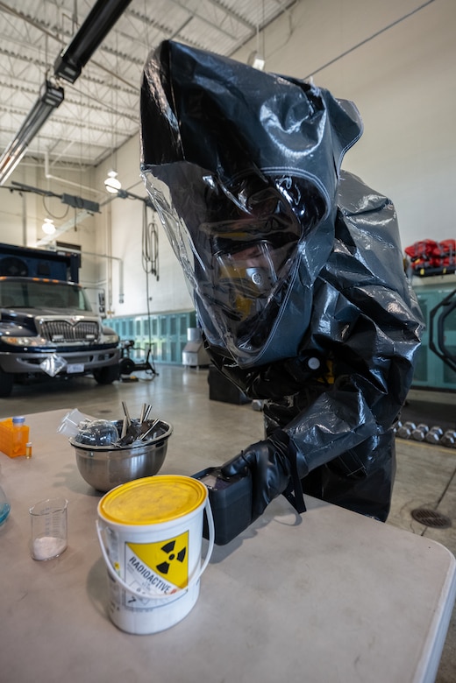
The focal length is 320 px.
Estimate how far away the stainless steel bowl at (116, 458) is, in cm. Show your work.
Edge pixels: (73, 448), (172, 428)
Actual size: about 21.2 cm
Size in pixels = sqrt((172 - 73)^2 + (448 - 428)^2) = 101 px
Distance = focal length * actual size / size in pixels = 320 * 21.2 / 101 = 67.2 cm
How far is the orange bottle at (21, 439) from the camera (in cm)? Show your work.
Edge pixels: (20, 416), (23, 456)
Actual size: about 11.8 cm
Size in pixels = sqrt((23 - 20)^2 + (456 - 416)^2) = 40 px
Distance = focal length * actual size / size in pixels = 320 * 11.8 / 40 = 94.4 cm
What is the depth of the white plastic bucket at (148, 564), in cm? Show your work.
Edge pixels: (154, 476), (154, 633)
Actual size: about 18.4 cm
Size in pixels = 633 - 476 = 157 px
Distance = focal length * actual size / size in pixels = 320 * 18.4 / 157 = 37.5 cm
